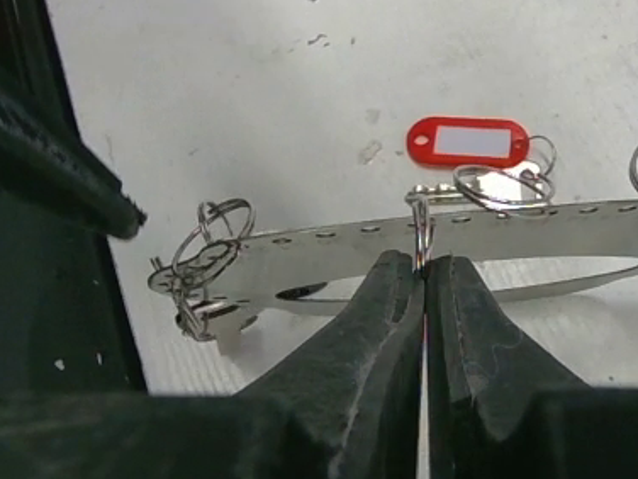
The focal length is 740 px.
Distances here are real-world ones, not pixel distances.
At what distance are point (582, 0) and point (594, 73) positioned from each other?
0.127 ft

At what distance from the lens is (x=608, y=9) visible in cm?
29.9

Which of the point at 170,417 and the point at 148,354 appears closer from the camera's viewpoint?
the point at 170,417

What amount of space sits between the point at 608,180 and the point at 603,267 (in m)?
0.036

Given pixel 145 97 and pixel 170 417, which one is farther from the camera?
pixel 145 97

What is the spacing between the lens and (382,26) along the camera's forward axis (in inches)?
12.56

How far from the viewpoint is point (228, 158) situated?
310 mm

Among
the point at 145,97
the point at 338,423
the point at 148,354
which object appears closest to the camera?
the point at 338,423

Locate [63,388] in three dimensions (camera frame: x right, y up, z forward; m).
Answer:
(-0.090, -0.053, 0.289)

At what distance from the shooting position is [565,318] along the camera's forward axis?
25.7cm

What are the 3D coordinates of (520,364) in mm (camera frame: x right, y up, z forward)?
(24, -15, 86)

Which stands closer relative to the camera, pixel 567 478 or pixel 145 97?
pixel 567 478

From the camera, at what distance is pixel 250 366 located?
278 millimetres

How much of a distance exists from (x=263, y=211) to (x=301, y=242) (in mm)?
136

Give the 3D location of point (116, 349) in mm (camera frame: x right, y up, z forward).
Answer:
(-73, -39, 290)

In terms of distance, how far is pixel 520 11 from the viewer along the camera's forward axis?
0.308 m

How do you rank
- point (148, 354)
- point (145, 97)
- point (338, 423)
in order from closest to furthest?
point (338, 423), point (148, 354), point (145, 97)

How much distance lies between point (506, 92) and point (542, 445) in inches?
10.89

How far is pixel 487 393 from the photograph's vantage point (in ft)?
0.255

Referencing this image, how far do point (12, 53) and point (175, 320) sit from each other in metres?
0.159

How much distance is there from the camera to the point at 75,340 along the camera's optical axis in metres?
0.294

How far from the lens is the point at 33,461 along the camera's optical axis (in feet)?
0.117

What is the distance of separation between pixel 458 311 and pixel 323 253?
0.207 ft
